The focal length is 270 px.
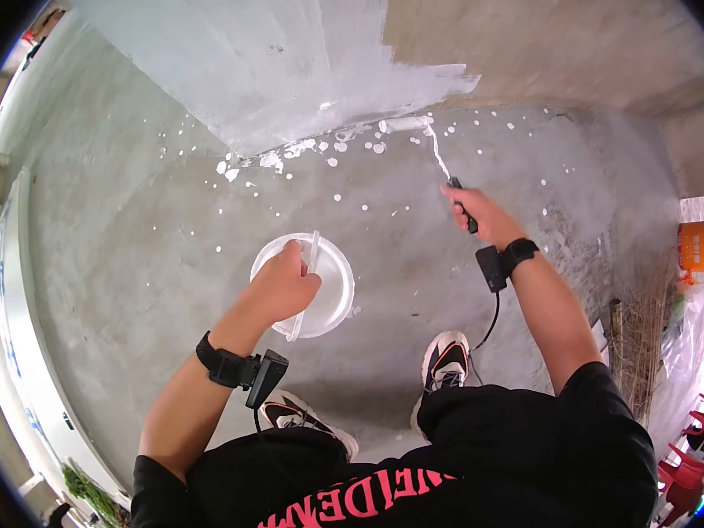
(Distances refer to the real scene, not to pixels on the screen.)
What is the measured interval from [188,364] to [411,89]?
0.588 meters

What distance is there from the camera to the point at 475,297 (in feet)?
1.908

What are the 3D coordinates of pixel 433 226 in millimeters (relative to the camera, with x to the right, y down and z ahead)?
(179, -84, 578)

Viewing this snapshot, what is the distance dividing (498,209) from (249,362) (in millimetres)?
431

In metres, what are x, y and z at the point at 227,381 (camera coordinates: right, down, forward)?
(-0.127, 0.118, 0.233)

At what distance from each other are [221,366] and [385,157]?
1.724ft

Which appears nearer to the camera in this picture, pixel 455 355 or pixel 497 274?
pixel 497 274

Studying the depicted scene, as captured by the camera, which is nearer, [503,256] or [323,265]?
[503,256]

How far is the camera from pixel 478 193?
1.401ft

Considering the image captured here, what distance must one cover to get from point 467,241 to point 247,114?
525mm

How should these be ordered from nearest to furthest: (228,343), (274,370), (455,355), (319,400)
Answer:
(228,343) → (274,370) → (455,355) → (319,400)

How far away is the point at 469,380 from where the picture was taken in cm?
58.7

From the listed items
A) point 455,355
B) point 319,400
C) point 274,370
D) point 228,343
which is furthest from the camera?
point 319,400

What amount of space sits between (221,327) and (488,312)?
0.576 meters

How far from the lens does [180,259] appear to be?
57.9 centimetres

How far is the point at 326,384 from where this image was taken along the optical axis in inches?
23.16

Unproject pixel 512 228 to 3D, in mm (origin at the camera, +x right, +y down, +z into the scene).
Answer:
(259, -59, 378)

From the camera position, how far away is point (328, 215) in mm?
578

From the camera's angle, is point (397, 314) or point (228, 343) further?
point (397, 314)

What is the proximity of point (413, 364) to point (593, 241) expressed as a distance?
0.673 meters

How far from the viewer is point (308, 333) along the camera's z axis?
457 millimetres

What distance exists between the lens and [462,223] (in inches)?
17.50

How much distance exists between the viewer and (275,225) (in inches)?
22.70
